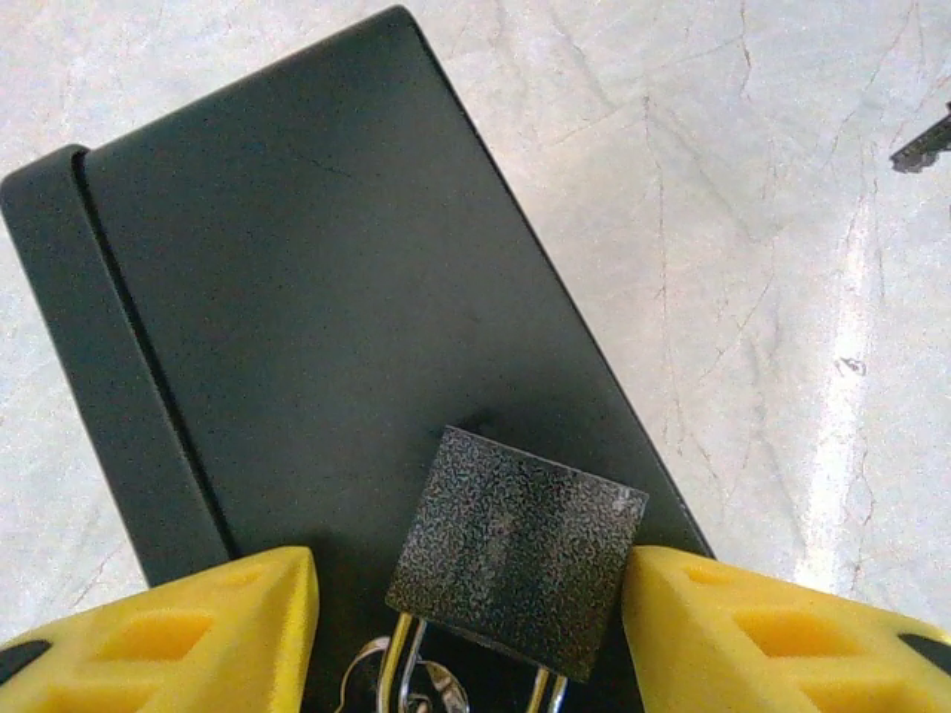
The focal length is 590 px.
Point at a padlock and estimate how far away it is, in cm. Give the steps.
Pixel: (520, 547)
Edge pixels: (396, 562), (603, 633)
Span in pixels = sqrt((603 - 396)^2 + (633 - 562)^2) = 219 px
Real span: about 3.0 cm
Depth = focal length * real span / span in pixels = 590 * 3.0 / 219 = 8.1 cm
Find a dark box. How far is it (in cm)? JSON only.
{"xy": [329, 297], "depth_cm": 10.5}
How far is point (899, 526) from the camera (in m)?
0.253
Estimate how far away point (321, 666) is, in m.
0.093
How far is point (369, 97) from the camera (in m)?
0.109
